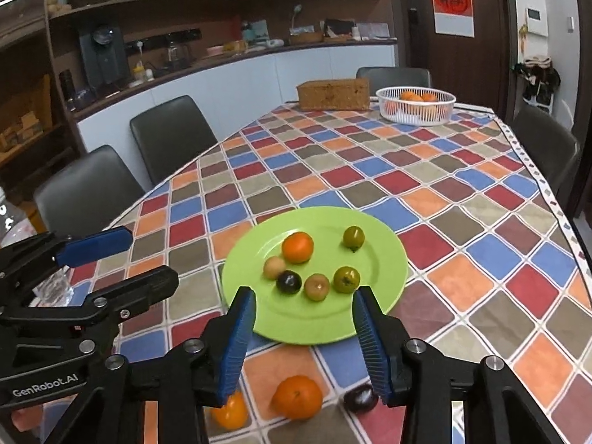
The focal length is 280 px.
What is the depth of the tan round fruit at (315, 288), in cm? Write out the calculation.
Real size ≈ 3.0 cm
Edges: (310, 299), (323, 274)
Size in the image = √((323 - 310)² + (299 - 274)²) = 28 px
Depth = focal length × real size / size in the image = 280 × 3.0 / 28 = 30.0 cm
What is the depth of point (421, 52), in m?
1.85
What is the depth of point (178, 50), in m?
1.40
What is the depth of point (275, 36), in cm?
202.3
